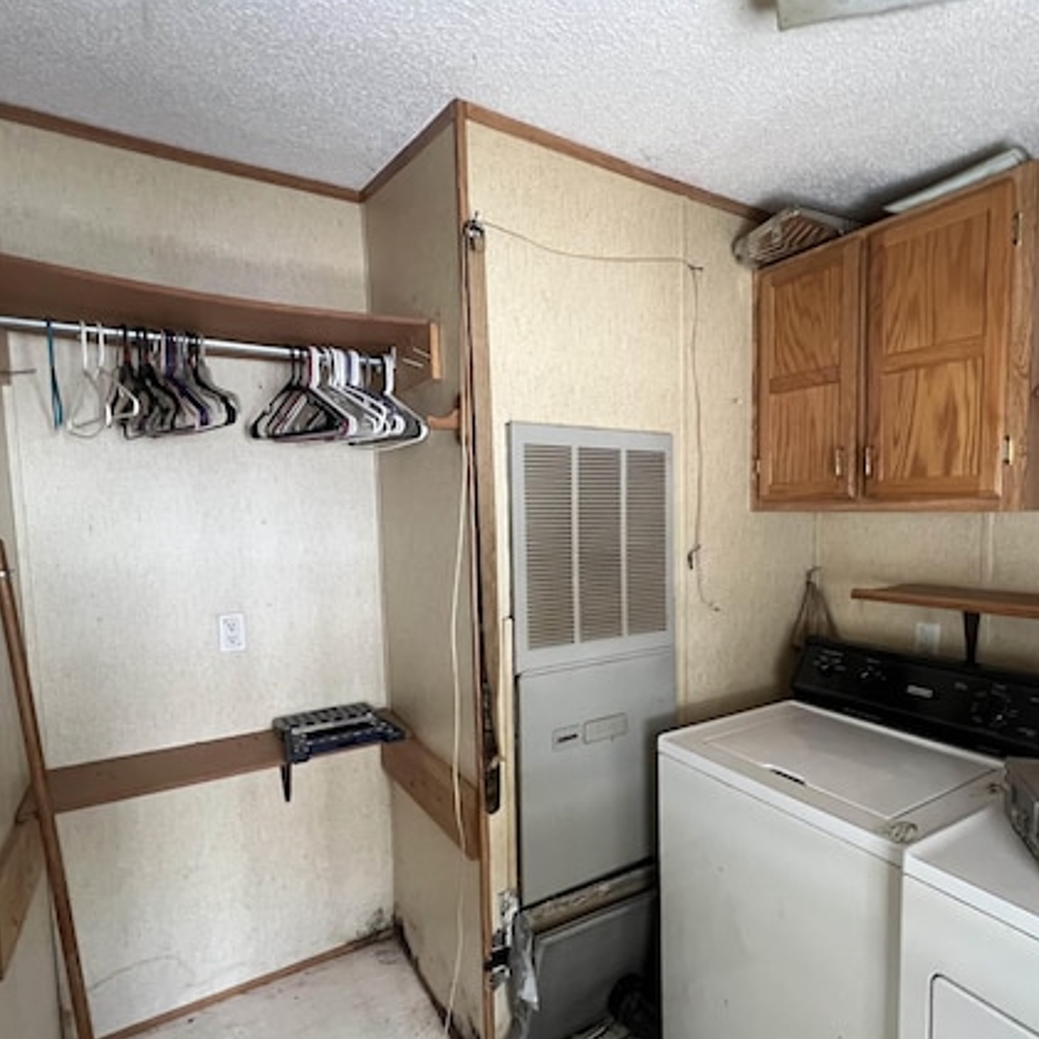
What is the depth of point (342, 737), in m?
1.957
